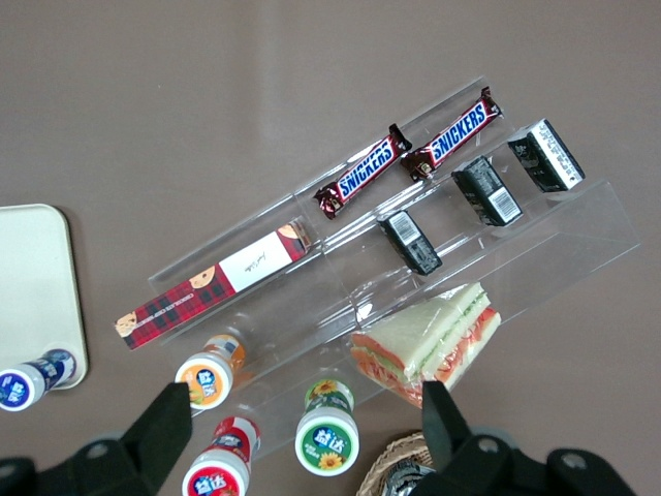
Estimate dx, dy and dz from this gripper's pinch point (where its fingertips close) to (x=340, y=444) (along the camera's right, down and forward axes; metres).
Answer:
(0.014, 0.112, 0.178)

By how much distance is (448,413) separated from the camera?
11.4 centimetres

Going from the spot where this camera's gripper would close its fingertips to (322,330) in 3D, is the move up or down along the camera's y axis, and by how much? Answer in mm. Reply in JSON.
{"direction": "down", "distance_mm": 60}

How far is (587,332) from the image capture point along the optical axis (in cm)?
54.9

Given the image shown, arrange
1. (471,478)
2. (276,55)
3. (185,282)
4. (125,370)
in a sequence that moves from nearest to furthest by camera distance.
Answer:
(471,478)
(185,282)
(276,55)
(125,370)

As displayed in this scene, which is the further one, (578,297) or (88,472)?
(578,297)

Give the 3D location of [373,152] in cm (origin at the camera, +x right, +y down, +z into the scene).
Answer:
(4.7, -11.7, 48.6)

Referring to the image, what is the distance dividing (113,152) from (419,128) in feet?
1.380

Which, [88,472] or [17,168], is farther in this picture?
[17,168]

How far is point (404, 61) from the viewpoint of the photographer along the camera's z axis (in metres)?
0.524

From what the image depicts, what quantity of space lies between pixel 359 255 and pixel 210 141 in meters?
0.257

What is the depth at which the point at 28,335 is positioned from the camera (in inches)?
22.39

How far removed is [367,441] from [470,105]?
1.604 ft

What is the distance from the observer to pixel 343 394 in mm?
392

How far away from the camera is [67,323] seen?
1.853 feet

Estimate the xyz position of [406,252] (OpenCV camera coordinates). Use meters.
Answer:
(0.073, 0.004, 0.408)

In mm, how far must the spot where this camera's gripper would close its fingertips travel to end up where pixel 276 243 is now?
296

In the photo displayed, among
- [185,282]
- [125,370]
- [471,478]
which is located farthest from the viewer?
[125,370]

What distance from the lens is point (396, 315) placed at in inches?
15.51

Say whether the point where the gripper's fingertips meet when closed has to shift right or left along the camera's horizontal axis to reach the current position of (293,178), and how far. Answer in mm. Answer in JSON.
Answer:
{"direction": "left", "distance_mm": 46}

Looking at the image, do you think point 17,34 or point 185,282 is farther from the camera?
point 17,34

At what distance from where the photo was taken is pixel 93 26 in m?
0.531

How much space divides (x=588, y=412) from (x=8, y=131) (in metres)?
0.902

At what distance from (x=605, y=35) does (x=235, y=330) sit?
0.631m

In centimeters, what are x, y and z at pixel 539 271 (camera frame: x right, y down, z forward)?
(28.1, 3.1, 54.3)

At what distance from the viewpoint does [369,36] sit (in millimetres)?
523

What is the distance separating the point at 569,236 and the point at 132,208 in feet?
1.941
